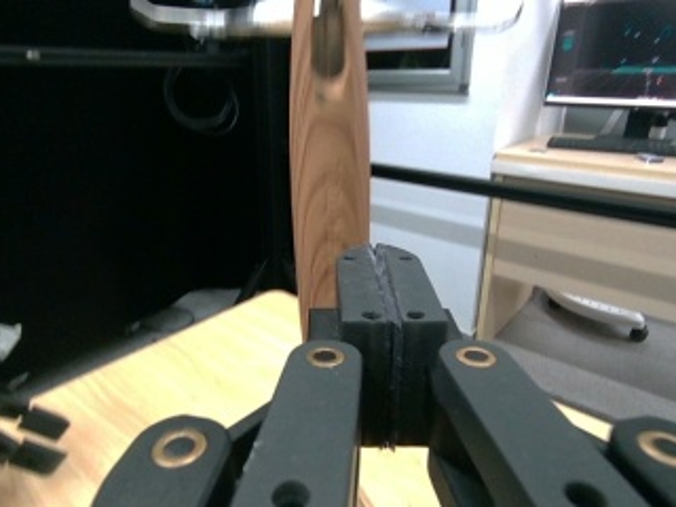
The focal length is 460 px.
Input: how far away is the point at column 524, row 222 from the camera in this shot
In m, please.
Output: 1.46 m.
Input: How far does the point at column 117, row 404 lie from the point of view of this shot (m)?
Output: 0.55 m.
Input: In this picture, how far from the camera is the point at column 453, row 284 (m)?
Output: 1.65 m.
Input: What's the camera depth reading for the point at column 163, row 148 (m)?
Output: 1.54 m.
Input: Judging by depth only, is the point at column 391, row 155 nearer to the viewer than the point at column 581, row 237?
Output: No.
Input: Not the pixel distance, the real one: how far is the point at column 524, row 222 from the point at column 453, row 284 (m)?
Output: 0.34 m.
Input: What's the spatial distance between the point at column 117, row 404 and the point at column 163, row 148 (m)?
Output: 1.17 m.
